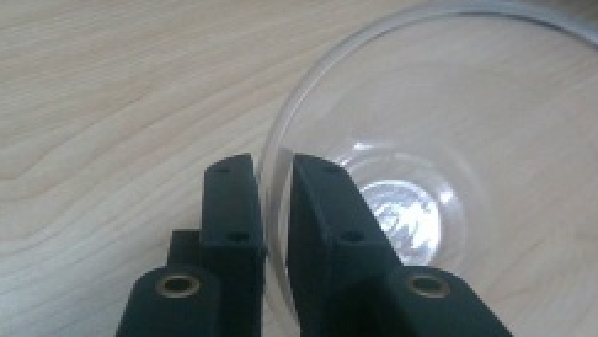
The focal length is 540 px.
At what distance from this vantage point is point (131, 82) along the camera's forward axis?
21.4 cm

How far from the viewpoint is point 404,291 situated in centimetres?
7.3

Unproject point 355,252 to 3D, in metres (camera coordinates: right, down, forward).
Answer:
(0.008, 0.012, 0.080)

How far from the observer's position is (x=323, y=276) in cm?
8.0

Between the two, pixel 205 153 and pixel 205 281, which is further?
pixel 205 153

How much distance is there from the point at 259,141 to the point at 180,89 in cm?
4.0

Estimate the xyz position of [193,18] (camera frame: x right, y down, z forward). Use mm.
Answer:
(-49, -69, 243)

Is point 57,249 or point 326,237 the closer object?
point 326,237

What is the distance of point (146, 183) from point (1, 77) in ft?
0.259

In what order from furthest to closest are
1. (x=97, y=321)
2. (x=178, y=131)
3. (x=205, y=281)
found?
(x=178, y=131)
(x=97, y=321)
(x=205, y=281)

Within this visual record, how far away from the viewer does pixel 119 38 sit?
0.227 meters

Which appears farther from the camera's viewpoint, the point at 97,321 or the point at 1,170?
the point at 1,170

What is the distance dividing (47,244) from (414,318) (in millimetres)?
141

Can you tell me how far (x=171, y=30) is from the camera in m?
0.235

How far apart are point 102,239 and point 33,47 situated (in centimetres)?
9.8

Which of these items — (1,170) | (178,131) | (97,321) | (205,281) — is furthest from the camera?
(178,131)

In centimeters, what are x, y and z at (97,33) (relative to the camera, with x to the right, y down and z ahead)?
(-8.9, -6.0, 22.7)

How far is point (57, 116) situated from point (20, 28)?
0.054 meters

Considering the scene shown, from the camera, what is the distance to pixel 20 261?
163mm

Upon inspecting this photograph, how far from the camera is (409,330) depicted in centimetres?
6.6

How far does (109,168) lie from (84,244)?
0.104ft

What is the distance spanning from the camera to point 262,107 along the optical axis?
220mm

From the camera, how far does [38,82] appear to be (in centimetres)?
20.6
